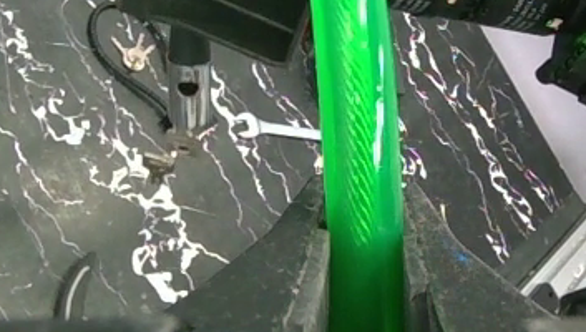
Give me the direct distance from the spot at (x=9, y=133) to the spot at (x=78, y=112). (Unit: mm) Number only.
Answer:
54
Checking: how far is the spot at (x=459, y=34) from my camera right now, in mm? Number only.
Answer:
861
Work out how far the spot at (x=288, y=306) is from the spot at (x=459, y=34). (Unit: mm) Number only.
Answer:
823
How far are the spot at (x=77, y=288) and the spot at (x=57, y=205) from each other, in mm? Number only.
Answer:
64
From the camera's point of view, is the spot at (x=57, y=205) or the spot at (x=288, y=306) farther away?
Answer:
spot at (x=57, y=205)
Estimate how far from the lens the spot at (x=77, y=288) is. (Unit: mm) Number only.
Answer:
536
